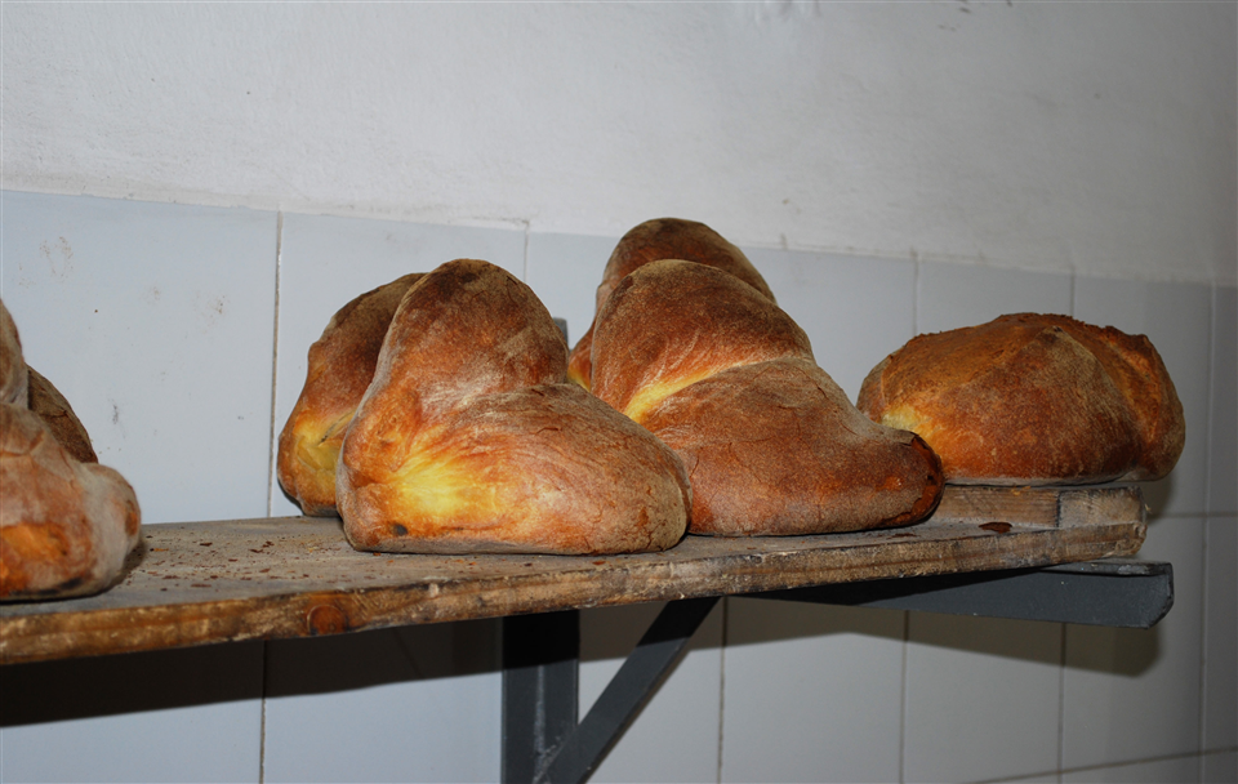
How far is the golden brown bread loaf located at (497,437) from where the picture was taken?
A) 1.022 m
B) 0.522 m
A
The golden brown bread loaf located at (497,437) — how wide is it in reality?
A) 0.256 m
B) 0.476 m
C) 0.883 m
A
How wide is the black metal support located at (1019,593) from the gripper's point of view?
A) 0.041 m
B) 0.064 m
A
